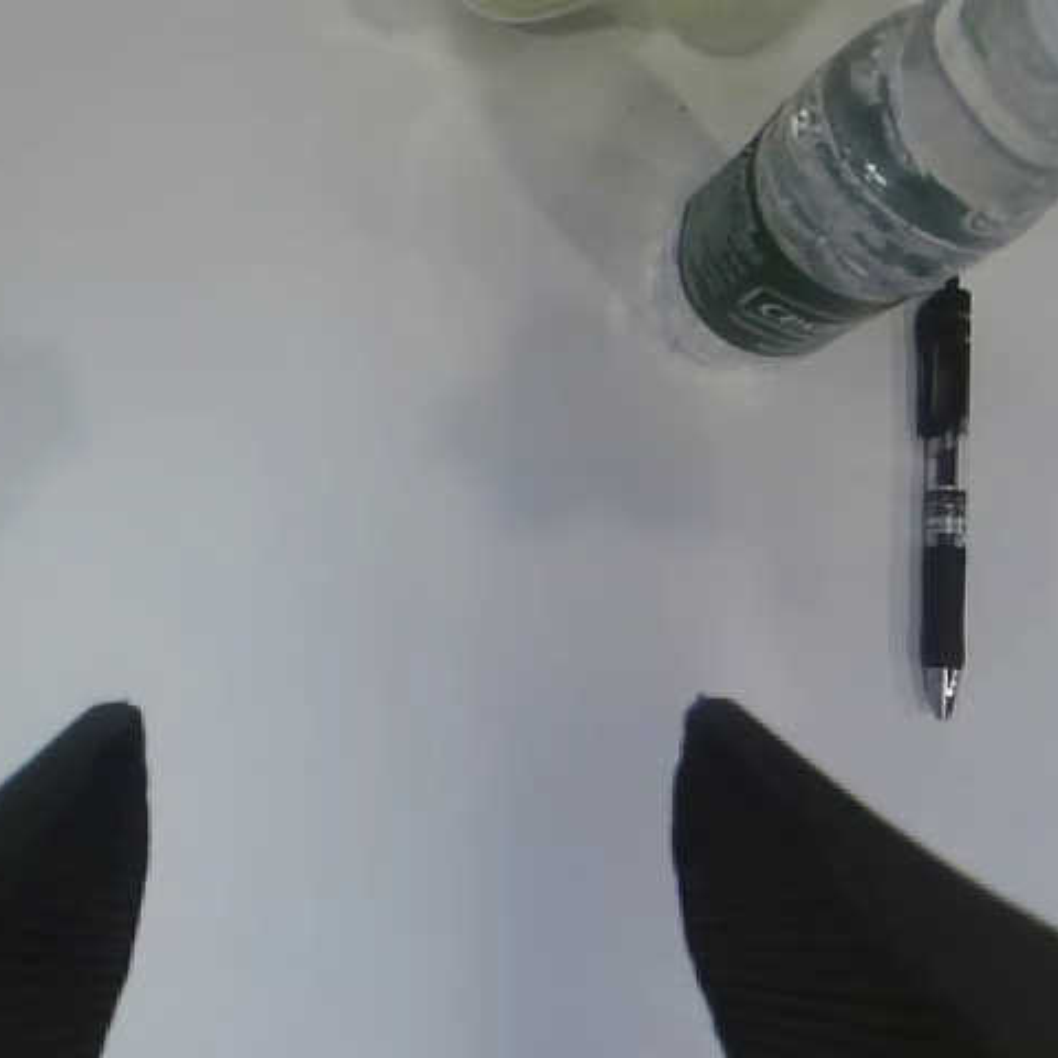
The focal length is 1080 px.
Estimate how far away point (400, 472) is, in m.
0.334
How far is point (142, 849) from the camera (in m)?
0.117
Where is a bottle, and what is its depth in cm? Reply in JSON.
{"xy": [944, 131], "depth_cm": 22.3}
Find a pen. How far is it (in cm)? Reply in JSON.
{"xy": [944, 320], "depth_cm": 35.3}
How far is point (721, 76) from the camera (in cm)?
36.5
